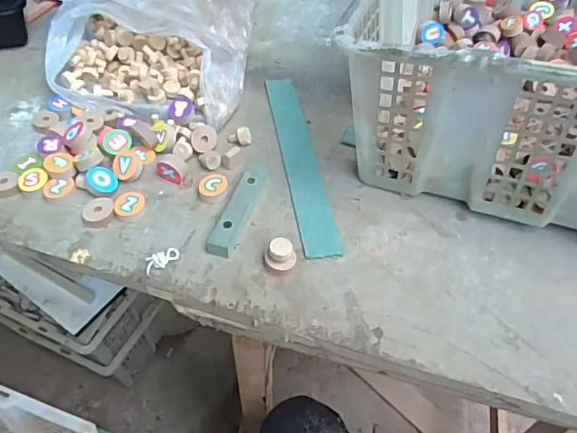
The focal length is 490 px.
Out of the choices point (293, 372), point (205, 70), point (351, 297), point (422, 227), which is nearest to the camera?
point (351, 297)

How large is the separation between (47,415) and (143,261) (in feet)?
1.152

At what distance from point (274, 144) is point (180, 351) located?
2.680ft

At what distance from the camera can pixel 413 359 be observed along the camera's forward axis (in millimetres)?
384

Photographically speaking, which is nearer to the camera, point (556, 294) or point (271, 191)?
point (556, 294)

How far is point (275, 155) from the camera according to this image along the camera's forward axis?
0.539 meters

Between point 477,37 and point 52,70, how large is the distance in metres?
0.546

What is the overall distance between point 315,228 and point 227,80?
20.8cm

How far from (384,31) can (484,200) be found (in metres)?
0.202

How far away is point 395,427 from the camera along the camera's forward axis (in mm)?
1096

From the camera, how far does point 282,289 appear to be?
423 millimetres

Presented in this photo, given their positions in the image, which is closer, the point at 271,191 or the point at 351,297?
the point at 351,297

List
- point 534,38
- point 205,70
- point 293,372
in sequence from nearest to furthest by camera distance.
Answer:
point 205,70 < point 534,38 < point 293,372

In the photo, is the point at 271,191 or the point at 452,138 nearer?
the point at 452,138

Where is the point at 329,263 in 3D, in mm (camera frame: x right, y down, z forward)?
(37, 43, 442)

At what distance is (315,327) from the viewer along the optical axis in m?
0.400

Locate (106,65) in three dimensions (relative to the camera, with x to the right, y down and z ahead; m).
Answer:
(-0.223, -0.185, 0.598)

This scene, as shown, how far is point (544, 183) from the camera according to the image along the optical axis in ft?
1.386

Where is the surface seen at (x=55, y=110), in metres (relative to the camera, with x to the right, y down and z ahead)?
(-0.265, -0.121, 0.556)

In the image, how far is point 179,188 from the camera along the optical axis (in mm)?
499

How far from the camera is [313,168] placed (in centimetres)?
52.1

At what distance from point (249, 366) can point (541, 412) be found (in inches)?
14.92

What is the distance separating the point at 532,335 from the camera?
40.0 cm
